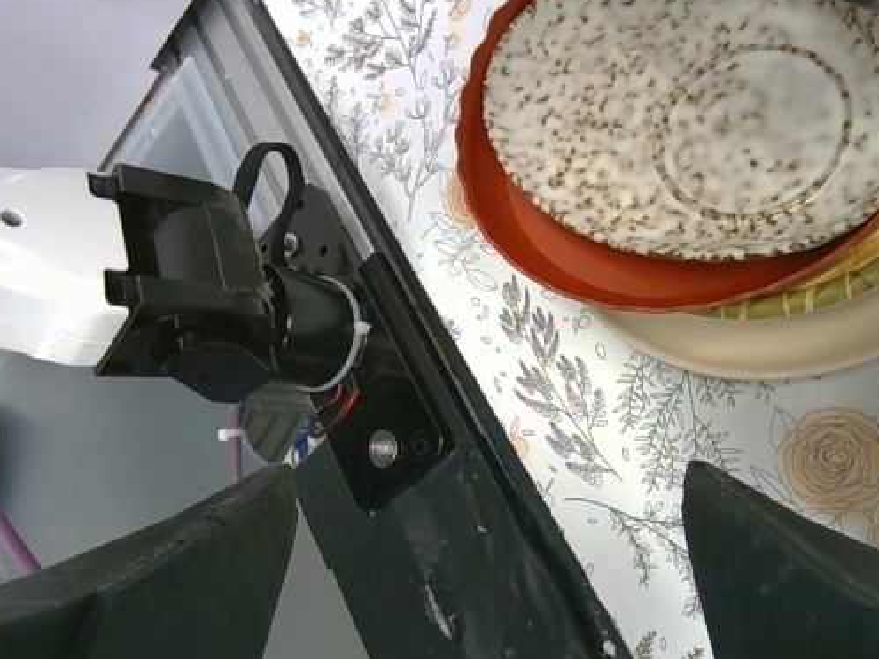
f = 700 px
How far should I advance the hand so its fingertips are level with the cream plate at (684, 108)?
Close to 16.9 cm.

What lateral offset separates the cream plate at (684, 108) from the gripper's fingertips?
From here, 7.2 cm to the right.

